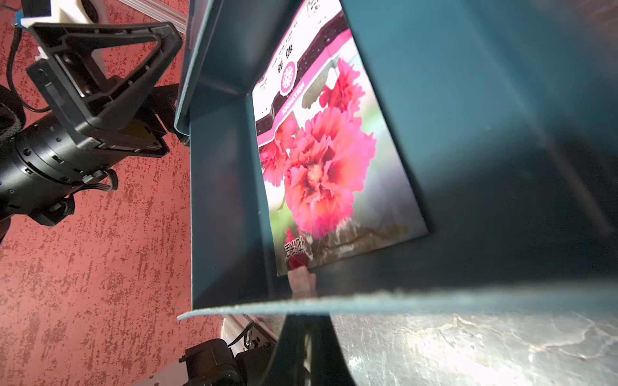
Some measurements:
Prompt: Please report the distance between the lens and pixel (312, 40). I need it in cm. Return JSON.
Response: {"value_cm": 13.3}

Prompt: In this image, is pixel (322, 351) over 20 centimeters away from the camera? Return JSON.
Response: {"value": false}

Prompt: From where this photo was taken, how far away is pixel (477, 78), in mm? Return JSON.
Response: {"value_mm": 65}

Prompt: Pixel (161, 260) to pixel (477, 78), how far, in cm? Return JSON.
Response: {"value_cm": 71.3}

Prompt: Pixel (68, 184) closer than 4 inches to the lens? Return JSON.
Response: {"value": false}

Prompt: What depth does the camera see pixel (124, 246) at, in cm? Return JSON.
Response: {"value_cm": 54.2}

